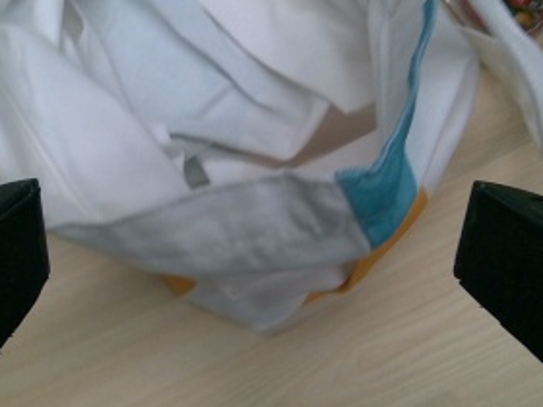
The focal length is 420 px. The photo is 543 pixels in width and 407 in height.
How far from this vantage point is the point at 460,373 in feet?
0.777

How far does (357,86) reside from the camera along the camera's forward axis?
235 mm

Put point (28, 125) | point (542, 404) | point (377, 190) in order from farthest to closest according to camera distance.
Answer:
point (542, 404), point (28, 125), point (377, 190)

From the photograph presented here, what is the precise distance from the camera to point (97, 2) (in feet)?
0.880

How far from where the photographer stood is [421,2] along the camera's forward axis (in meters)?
0.165

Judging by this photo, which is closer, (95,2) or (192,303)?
(192,303)

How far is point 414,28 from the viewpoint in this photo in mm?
163

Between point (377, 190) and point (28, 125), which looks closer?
point (377, 190)

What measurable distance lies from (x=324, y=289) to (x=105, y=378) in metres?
0.130

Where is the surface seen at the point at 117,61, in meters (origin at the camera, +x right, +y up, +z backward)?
(-0.101, 0.093, -0.264)

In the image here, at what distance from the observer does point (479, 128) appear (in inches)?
10.57

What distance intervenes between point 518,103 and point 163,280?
0.235m

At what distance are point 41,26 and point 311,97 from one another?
0.512ft

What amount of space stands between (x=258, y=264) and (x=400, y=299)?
4.59 inches

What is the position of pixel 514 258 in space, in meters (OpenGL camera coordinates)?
(0.045, -0.010, -0.085)

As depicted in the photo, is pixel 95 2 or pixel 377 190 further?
pixel 95 2

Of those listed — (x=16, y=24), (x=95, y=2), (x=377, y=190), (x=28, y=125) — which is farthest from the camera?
(x=95, y=2)

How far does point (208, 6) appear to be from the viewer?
27.2 centimetres

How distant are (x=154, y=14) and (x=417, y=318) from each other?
0.808 ft

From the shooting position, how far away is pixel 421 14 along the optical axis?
161 millimetres

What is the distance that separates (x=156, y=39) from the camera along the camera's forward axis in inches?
10.53

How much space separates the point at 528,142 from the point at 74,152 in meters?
0.257

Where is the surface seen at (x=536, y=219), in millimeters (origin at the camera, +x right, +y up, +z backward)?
(46, -3, -80)
